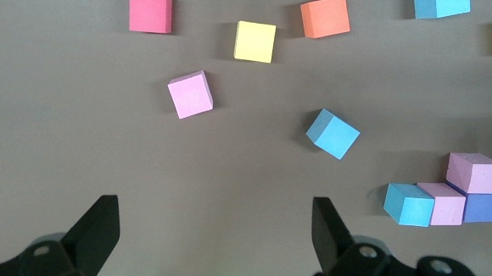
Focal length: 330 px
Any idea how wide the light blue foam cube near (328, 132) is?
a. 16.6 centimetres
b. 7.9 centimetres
b. 7.9 centimetres

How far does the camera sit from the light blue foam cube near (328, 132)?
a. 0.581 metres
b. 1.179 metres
a. 0.581 metres

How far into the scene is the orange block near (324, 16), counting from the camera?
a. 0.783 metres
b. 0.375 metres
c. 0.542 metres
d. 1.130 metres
c. 0.542 metres

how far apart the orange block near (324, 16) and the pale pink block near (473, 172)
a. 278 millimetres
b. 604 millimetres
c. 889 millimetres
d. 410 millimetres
d. 410 millimetres

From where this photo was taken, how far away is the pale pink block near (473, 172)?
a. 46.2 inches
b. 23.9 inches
b. 23.9 inches

